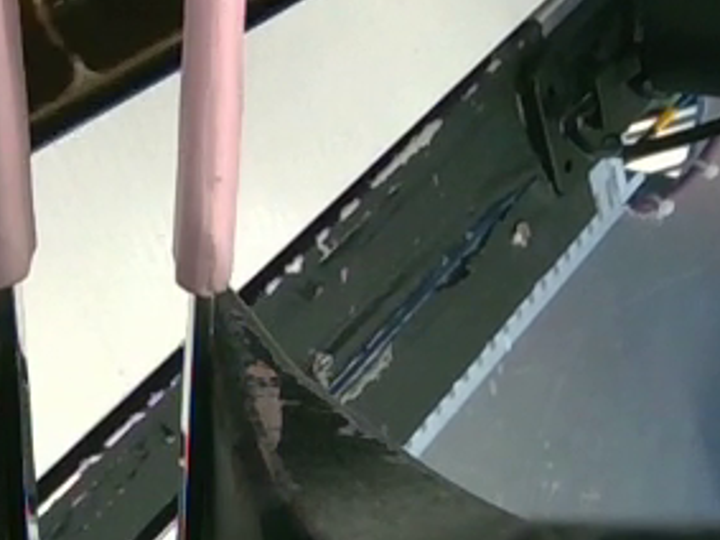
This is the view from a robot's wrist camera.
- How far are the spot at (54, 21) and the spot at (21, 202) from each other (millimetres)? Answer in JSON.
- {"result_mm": 153}
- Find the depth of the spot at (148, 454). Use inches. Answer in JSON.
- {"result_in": 14.7}
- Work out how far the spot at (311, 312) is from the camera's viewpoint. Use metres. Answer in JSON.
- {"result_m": 0.426}
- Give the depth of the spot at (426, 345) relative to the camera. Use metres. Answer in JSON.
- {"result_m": 0.483}
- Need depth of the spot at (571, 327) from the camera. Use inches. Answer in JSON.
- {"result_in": 22.7}
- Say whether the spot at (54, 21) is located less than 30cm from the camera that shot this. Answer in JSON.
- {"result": true}
